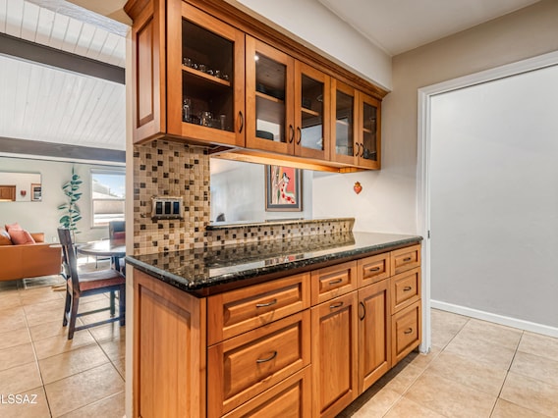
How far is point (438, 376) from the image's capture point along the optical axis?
204 centimetres

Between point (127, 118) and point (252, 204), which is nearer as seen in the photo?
point (127, 118)

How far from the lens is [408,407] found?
1696mm

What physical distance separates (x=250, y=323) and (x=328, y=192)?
209 centimetres

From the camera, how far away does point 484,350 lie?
7.89 feet

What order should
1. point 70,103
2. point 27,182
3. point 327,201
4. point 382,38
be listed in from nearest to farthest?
point 382,38, point 327,201, point 70,103, point 27,182

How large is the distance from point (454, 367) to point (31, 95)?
17.3 ft

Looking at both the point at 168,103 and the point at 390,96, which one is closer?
the point at 168,103

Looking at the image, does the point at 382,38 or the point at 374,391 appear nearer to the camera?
the point at 374,391

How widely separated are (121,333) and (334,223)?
2.29 meters

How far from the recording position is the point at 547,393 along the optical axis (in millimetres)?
1862

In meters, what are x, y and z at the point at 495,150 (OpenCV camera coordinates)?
(2.20, -0.59, 2.93)

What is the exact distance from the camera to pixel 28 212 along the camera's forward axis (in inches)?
246

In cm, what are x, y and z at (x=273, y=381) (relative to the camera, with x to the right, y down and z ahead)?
(-2, 70, 114)

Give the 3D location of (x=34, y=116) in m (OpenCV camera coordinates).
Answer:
(-3.72, -1.41, 4.08)

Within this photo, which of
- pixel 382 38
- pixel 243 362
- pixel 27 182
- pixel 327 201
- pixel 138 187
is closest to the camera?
pixel 243 362

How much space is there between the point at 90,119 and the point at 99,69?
2027 millimetres

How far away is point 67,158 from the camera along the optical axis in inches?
230

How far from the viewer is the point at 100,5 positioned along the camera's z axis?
4.19 ft

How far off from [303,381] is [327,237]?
1.16 m

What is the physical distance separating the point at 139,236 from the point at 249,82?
98 cm

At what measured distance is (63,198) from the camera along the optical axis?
6.68 metres

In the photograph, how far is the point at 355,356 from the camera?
5.18 ft
